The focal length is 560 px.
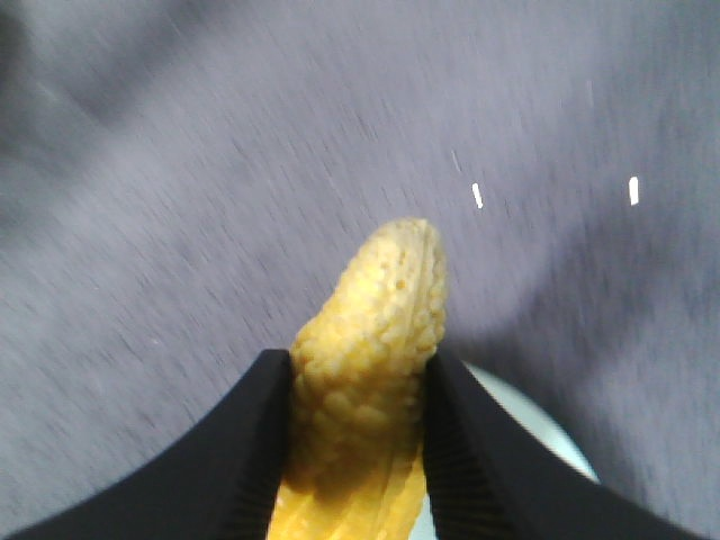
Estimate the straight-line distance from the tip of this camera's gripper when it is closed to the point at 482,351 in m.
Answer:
0.18

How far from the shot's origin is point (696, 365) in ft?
0.88

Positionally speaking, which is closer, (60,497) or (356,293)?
(356,293)

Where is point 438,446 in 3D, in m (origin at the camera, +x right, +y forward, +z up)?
(0.011, 0.080, -0.027)

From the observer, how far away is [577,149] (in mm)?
305

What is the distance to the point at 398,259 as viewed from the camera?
4.43 inches

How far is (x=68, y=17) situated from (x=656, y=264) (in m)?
0.41

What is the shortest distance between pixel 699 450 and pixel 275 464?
0.26m

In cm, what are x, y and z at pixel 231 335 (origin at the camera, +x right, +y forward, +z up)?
(-7.2, 31.5, -4.6)

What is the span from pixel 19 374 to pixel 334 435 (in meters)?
0.32

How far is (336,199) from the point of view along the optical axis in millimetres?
323

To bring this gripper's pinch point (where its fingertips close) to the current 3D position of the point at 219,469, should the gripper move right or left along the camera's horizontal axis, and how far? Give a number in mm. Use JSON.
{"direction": "left", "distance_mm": 18}

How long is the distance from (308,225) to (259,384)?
228mm

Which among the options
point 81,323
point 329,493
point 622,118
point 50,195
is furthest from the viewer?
point 50,195

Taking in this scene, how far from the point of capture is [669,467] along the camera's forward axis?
26.1 cm

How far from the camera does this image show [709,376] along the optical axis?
0.27m

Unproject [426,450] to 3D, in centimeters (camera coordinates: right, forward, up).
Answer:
(1.0, 7.9, -2.8)

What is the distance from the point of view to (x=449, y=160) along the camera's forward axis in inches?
12.47

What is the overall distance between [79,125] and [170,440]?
21.4cm

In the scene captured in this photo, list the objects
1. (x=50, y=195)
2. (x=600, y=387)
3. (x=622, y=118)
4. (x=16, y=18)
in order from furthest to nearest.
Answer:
1. (x=16, y=18)
2. (x=50, y=195)
3. (x=622, y=118)
4. (x=600, y=387)

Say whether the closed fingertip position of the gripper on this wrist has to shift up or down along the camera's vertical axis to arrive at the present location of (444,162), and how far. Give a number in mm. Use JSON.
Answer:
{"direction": "up", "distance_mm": 83}

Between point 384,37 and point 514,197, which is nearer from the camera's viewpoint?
point 514,197

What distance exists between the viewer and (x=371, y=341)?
104mm

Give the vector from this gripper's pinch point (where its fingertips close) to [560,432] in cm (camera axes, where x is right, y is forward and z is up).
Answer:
(9.6, 14.6, -5.5)

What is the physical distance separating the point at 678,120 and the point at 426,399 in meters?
0.27

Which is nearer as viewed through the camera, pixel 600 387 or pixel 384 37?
pixel 600 387

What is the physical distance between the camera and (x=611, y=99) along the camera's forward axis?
0.31 meters
